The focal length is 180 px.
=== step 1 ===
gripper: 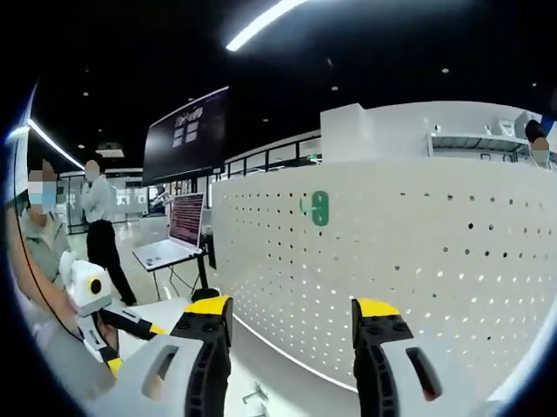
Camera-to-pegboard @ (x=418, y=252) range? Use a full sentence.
Seen from the camera, the pegboard @ (x=418, y=252) lies at a depth of 0.152 m.
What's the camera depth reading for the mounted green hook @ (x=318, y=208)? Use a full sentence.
In this image, the depth of the mounted green hook @ (x=318, y=208) is roughly 0.236 m.
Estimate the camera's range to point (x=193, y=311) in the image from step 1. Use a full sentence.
The range from the camera to point (x=193, y=311) in the image from step 1 is 0.077 m.
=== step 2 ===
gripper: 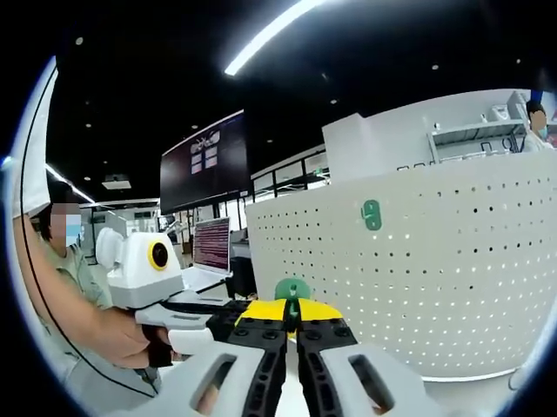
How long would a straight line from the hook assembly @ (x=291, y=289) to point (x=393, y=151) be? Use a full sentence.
Measured in 3D, the distance from the hook assembly @ (x=291, y=289) to point (x=393, y=151) is 2.814 m.
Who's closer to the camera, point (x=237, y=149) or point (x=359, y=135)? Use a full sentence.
Of the two, point (x=237, y=149) and point (x=359, y=135), the one nearest the camera is point (x=237, y=149).
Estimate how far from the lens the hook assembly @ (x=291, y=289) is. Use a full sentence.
Relative to the camera, the hook assembly @ (x=291, y=289) sits at a depth of 0.126 m.
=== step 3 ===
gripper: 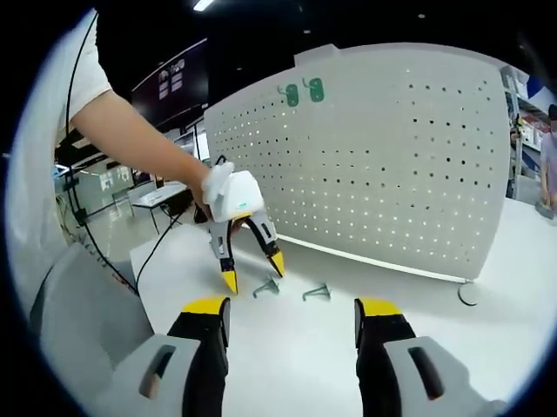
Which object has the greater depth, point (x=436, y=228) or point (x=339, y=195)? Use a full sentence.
Looking at point (x=436, y=228) and point (x=339, y=195), the one further back is point (x=339, y=195).
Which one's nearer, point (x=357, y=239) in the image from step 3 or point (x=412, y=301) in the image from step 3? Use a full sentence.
For point (x=357, y=239) in the image from step 3 versus point (x=412, y=301) in the image from step 3, closer to the camera is point (x=412, y=301) in the image from step 3.
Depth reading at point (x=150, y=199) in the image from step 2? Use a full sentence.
The depth of point (x=150, y=199) in the image from step 2 is 4.594 m.
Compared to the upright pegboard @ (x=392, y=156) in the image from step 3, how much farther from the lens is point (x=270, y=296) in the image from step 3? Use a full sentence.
Point (x=270, y=296) in the image from step 3 sits deeper in the scene than the upright pegboard @ (x=392, y=156) in the image from step 3, by 0.045 m.
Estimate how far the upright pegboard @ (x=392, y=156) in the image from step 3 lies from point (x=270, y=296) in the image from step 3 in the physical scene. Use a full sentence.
The vector from point (x=270, y=296) in the image from step 3 to the upright pegboard @ (x=392, y=156) in the image from step 3 has a length of 0.290 m.
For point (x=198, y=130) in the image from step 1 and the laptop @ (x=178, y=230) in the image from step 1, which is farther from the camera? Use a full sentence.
Of point (x=198, y=130) in the image from step 1 and the laptop @ (x=178, y=230) in the image from step 1, the one sitting further away is the laptop @ (x=178, y=230) in the image from step 1.
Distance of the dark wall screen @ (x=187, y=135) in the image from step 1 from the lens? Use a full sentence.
The distance from the camera to the dark wall screen @ (x=187, y=135) in the image from step 1 is 0.623 m.
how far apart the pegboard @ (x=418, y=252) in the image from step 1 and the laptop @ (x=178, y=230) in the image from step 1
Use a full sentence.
The real-world distance between the pegboard @ (x=418, y=252) in the image from step 1 and the laptop @ (x=178, y=230) in the image from step 1 is approximately 0.923 m.
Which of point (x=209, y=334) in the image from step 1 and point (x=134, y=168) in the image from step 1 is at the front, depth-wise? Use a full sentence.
Measured from the camera, the closer of point (x=209, y=334) in the image from step 1 and point (x=134, y=168) in the image from step 1 is point (x=209, y=334) in the image from step 1.
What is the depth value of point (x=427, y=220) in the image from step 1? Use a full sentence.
In camera coordinates, point (x=427, y=220) in the image from step 1 has a depth of 0.145 m.
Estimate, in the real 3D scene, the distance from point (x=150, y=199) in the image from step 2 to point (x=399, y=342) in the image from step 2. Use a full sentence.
The estimated distance from point (x=399, y=342) in the image from step 2 to point (x=150, y=199) in the image from step 2 is 6.340 m.
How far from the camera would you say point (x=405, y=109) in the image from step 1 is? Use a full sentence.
Seen from the camera, point (x=405, y=109) in the image from step 1 lies at a depth of 2.000 m.
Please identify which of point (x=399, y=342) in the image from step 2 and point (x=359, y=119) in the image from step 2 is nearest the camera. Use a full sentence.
Weighing point (x=399, y=342) in the image from step 2 against point (x=359, y=119) in the image from step 2 for camera distance, the nearer is point (x=399, y=342) in the image from step 2.
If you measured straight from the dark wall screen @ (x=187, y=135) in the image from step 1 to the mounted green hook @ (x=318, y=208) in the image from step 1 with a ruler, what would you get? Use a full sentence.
The segment joining the dark wall screen @ (x=187, y=135) in the image from step 1 and the mounted green hook @ (x=318, y=208) in the image from step 1 has a length of 0.676 m.
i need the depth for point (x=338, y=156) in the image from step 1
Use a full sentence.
From where the picture was taken, point (x=338, y=156) in the image from step 1 is about 2.697 m away.
